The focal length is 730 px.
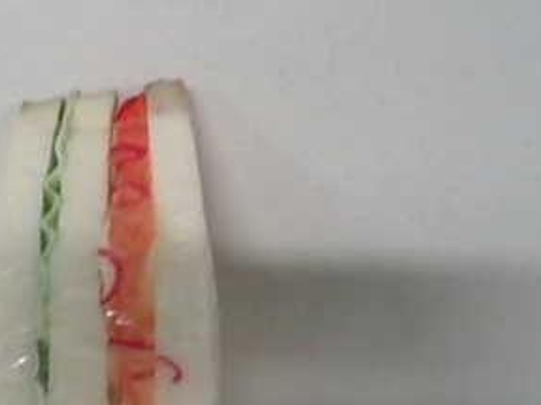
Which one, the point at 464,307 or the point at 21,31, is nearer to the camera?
the point at 21,31

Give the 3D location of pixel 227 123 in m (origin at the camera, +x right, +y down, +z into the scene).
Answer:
(-0.013, -0.022, 0.210)

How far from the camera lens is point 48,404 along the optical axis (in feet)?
0.451

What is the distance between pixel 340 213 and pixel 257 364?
0.051 metres

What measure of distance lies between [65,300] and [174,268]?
25 mm

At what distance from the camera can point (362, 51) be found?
21.4 cm

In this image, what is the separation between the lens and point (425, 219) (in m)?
0.221

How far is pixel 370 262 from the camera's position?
0.722 ft

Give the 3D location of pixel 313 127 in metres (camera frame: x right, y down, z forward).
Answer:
(0.011, -0.021, 0.214)

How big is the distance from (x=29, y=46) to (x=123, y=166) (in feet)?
0.167

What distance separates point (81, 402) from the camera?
13.9 centimetres

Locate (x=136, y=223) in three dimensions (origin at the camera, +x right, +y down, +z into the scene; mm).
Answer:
(-31, 5, 168)

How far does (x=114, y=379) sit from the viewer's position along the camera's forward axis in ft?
0.471

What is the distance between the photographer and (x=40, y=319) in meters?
0.149

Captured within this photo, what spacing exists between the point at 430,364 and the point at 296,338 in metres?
0.041

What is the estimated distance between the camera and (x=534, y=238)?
22.6 cm

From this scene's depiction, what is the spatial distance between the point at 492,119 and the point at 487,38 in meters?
0.022

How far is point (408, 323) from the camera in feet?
0.734

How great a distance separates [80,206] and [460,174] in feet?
0.363
